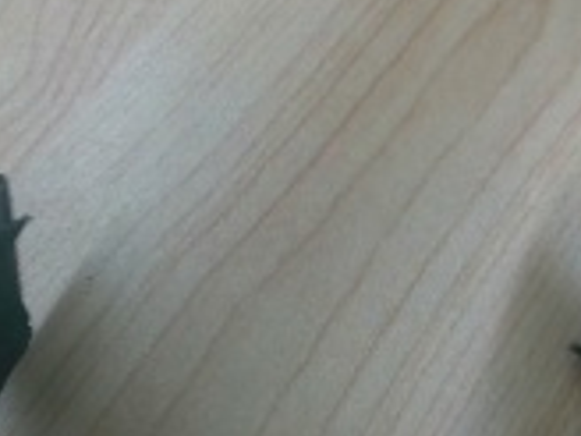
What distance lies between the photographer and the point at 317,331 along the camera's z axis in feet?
0.34

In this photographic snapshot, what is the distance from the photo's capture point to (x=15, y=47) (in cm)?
12.1

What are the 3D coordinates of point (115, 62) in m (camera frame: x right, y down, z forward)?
(-0.027, -0.024, 0.119)

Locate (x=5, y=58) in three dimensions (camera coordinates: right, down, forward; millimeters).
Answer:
(-45, -25, 120)

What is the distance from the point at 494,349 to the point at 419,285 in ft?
0.04

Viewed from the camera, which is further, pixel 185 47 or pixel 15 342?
pixel 185 47

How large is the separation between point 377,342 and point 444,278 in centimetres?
1.3

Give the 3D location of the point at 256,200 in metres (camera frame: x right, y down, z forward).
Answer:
(-0.005, -0.002, 0.111)

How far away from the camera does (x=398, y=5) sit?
12.3cm

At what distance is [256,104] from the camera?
117mm

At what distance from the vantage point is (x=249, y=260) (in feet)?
0.35

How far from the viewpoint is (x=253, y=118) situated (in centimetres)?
11.6

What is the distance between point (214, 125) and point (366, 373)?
43 mm

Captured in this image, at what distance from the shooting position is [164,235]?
11.0 centimetres

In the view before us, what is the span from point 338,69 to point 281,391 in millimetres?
50

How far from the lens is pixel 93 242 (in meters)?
0.11

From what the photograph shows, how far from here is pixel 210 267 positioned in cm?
10.8
